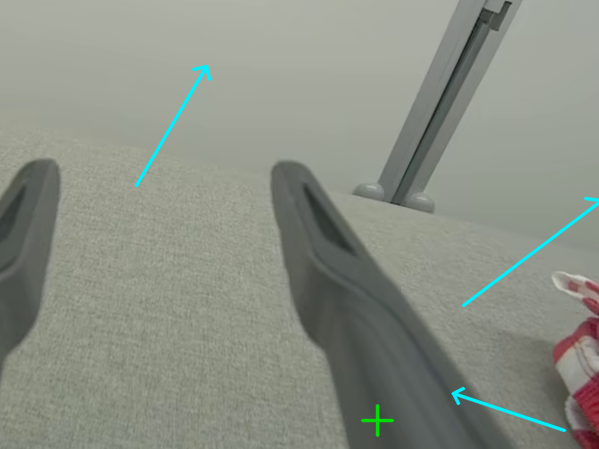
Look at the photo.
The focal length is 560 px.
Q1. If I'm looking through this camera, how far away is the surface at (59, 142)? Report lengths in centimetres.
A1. 38.6

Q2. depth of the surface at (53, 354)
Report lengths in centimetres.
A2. 23.1

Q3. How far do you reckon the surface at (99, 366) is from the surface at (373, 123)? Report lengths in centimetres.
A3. 55.6

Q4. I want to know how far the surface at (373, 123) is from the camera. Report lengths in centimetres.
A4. 72.7

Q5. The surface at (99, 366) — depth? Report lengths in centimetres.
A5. 23.5

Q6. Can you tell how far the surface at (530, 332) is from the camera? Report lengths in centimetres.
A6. 36.2

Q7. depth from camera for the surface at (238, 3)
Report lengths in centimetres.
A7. 62.3

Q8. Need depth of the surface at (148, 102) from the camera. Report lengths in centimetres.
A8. 68.1

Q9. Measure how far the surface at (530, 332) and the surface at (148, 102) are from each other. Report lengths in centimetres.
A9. 50.0

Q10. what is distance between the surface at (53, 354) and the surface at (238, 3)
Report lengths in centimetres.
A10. 50.3

